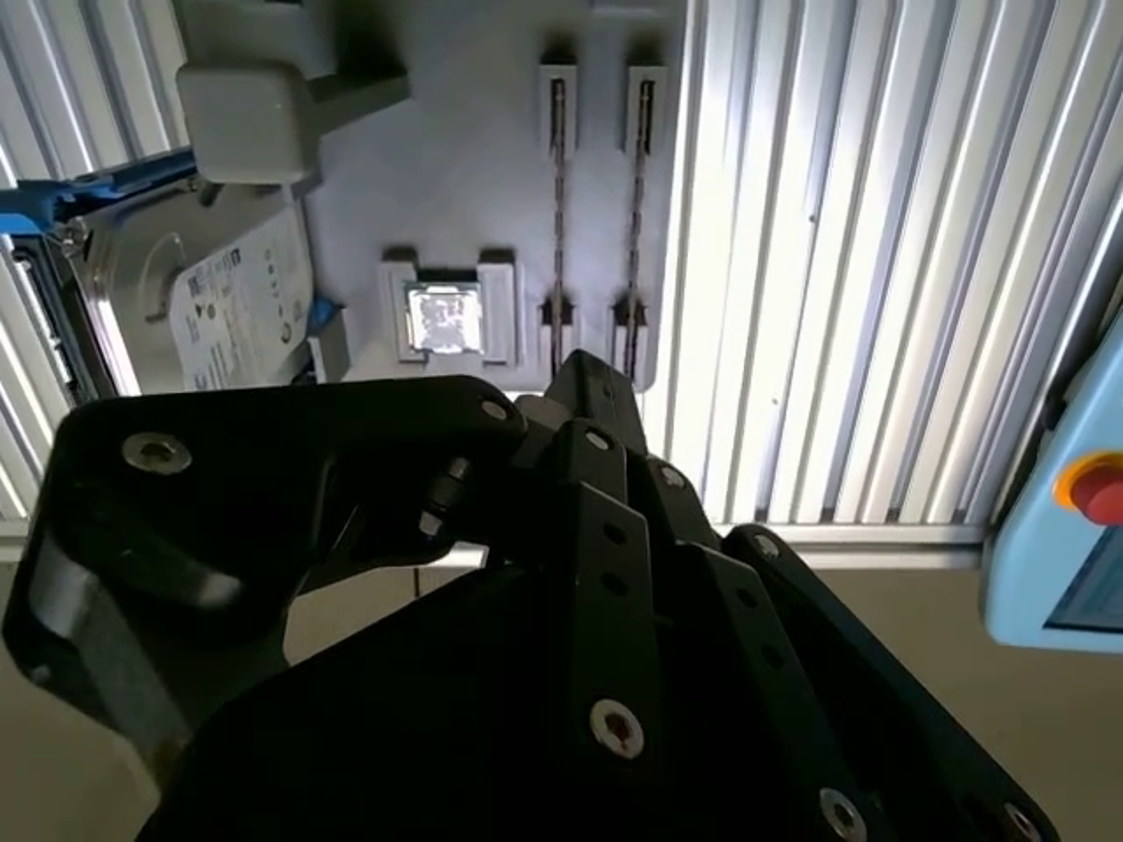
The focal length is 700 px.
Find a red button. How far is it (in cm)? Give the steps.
Position in the image: (1097, 490)
Edge pixels: (1096, 467), (1096, 523)
Apparent size = 523 − 467 = 56 px
True size ≈ 2.8 cm
Distance from the camera = focal length × true size ÷ apparent size = 700 × 2.8 ÷ 56 = 35.0 cm
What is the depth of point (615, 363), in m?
0.339
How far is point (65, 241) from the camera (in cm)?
18.5
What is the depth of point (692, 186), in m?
0.320
